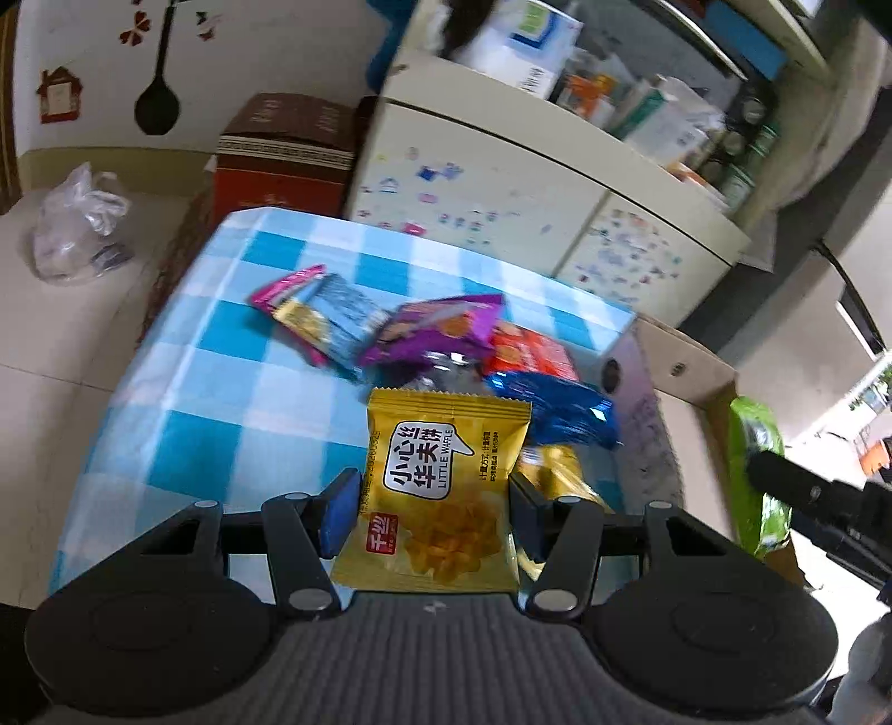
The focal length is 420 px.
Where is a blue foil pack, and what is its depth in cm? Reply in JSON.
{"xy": [571, 411], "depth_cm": 25.5}
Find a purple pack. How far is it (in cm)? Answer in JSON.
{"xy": [460, 325], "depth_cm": 27.2}
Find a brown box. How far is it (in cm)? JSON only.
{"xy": [286, 152], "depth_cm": 50.2}
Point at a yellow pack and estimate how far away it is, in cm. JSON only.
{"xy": [432, 525], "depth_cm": 12.9}
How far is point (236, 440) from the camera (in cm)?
23.7
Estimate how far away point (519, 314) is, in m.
0.421
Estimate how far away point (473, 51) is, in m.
0.295
